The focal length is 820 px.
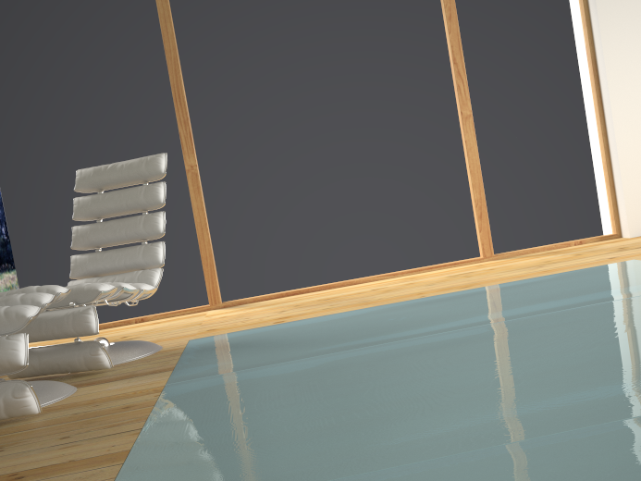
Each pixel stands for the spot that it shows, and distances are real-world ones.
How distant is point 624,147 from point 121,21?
345 cm

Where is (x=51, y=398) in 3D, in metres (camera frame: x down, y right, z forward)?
(0.60, -1.02, 3.16)

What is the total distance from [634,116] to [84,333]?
12.8 ft

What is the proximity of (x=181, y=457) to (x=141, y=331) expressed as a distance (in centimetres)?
293

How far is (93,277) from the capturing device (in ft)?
13.9

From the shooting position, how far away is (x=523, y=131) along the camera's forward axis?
5.61m

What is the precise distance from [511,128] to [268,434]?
3942 millimetres

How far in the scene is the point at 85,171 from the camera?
14.6 feet

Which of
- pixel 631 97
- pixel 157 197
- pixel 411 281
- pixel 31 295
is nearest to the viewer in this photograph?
pixel 31 295

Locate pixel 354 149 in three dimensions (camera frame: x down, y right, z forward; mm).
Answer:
(-613, 232, 5520)

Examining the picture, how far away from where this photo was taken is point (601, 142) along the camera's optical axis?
5654 mm

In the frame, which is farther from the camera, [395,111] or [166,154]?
[395,111]

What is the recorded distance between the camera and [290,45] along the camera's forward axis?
5467 millimetres

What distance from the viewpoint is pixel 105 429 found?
2.56 metres

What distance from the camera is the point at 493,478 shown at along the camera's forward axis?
1563 millimetres

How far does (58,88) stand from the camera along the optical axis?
5.36 meters

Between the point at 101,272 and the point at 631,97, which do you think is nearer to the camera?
the point at 101,272

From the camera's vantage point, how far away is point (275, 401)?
8.29 ft

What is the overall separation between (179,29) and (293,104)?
2.88 ft

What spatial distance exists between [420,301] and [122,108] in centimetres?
245

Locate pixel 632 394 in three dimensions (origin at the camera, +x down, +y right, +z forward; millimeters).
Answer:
(373, 754, 1941)

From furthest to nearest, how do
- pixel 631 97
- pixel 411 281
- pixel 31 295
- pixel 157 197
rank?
1. pixel 631 97
2. pixel 411 281
3. pixel 157 197
4. pixel 31 295
